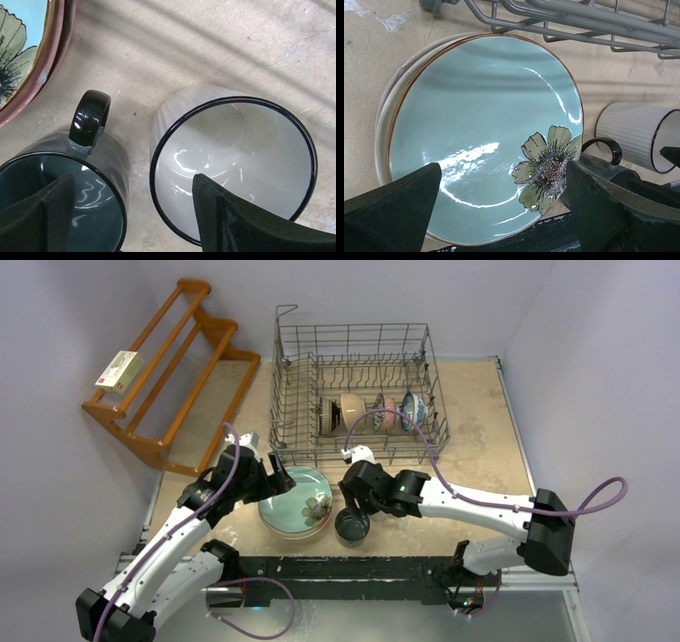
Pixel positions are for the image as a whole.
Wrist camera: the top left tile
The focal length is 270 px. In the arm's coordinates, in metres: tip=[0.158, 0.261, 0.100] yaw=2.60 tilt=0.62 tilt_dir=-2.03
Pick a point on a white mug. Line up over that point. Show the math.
White mug: at (236, 160)
Going straight down, the gripper lands at: (141, 139)
Gap right in the picture ≈ 0.084 m
Gap up in the picture ≈ -0.018 m
Picture right, in the arm's axes = (cos(yaw), sin(yaw)) = (cos(2.60), sin(2.60)) = (-0.857, 0.516)
Picture up, in the arm's axes = (-sin(yaw), cos(yaw)) = (-0.516, -0.857)
Move = gap right * picture right + gap up * picture up = 0.084 * (-0.857, 0.516) + (-0.018) * (-0.516, -0.857) = (-0.063, 0.059) m
Target = tip + move = (0.158, 0.261) + (-0.063, 0.059) = (0.095, 0.320) m
Length of the move = sqrt((-0.063)^2 + 0.059^2) = 0.086 m
Lined up already (within 0.02 m)? 0.086 >= 0.02, so no
